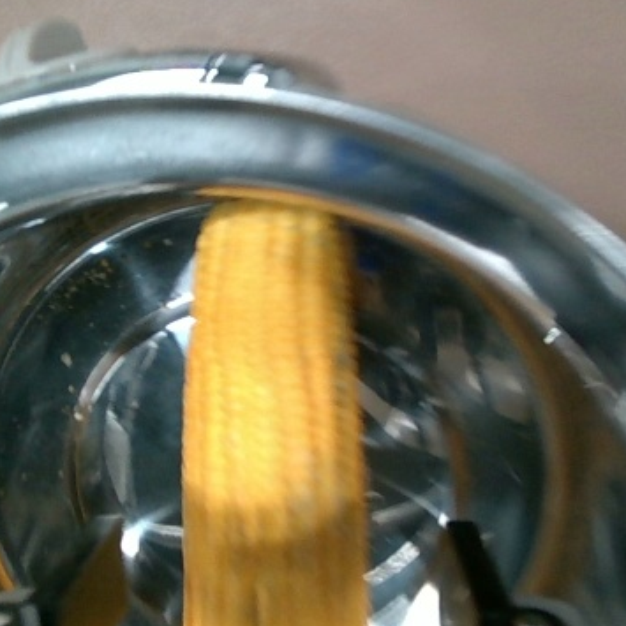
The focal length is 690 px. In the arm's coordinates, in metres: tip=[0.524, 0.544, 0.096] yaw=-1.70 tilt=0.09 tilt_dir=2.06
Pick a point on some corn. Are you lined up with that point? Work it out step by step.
Corn: pixel (277, 549)
Going straight down, the gripper lands at: (289, 549)
Error right in the image ≈ -0.001 m
Error up in the image ≈ 0.003 m
Image right, in the arm's axes = (cos(yaw), sin(yaw)) = (cos(-1.70), sin(-1.70)) = (-0.129, -0.992)
Image up, in the arm's axes = (-sin(yaw), cos(yaw)) = (0.992, -0.129)
Move = error right × image right + error up × image up = -0.001 × (-0.129, -0.992) + 0.003 × (0.992, -0.129) = (0.003, 0.001) m
New position = tip + move = (0.524, 0.544) + (0.003, 0.001) = (0.527, 0.545) m
Distance to move = √(0.003² + 0.001²) = 0.003 m
Lined up (within 0.02 m)? 0.003 < 0.02, so yes
